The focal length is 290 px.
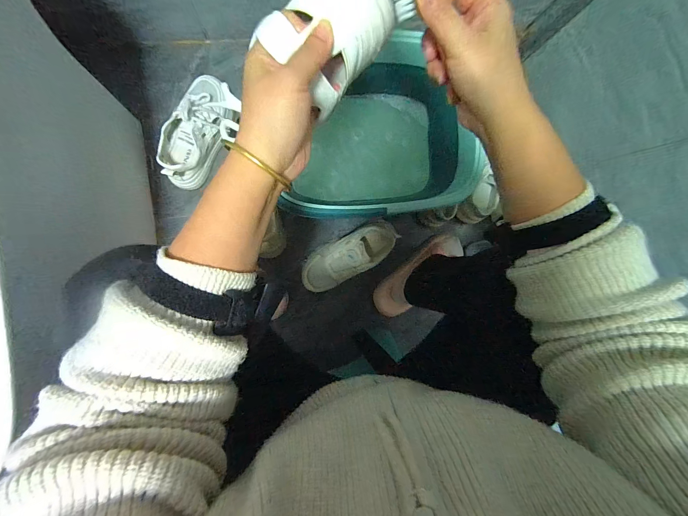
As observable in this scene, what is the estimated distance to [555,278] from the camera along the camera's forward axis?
0.247 m

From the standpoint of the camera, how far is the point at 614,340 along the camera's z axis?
0.736 ft

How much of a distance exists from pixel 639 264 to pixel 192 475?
352mm

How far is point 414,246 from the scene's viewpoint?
74.9 centimetres

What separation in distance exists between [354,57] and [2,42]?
17.09 inches

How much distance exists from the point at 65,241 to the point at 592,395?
0.629 meters

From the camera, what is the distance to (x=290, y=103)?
19.6 cm

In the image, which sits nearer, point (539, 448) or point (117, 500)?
point (117, 500)

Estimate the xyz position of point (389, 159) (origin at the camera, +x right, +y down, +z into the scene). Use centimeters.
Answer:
(10.7, -23.4, 69.7)

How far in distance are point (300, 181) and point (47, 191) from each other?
412mm

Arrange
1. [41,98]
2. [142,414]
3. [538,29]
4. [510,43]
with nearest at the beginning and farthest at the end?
[142,414] < [510,43] < [41,98] < [538,29]

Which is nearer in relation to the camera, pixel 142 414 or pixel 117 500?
pixel 117 500

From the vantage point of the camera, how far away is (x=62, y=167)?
16.84 inches

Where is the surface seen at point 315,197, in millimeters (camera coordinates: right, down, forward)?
(-64, -139, 669)

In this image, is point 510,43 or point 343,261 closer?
point 510,43

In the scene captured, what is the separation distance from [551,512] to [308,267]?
1.878 ft

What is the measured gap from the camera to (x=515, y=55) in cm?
22.2

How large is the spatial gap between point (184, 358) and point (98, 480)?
69 millimetres

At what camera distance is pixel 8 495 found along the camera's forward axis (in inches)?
5.84

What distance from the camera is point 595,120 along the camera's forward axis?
64.5cm

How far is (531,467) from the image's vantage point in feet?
0.648

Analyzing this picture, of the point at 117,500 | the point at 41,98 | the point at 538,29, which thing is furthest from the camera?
the point at 538,29

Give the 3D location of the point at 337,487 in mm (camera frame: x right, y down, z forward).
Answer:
(-4, 152, 194)
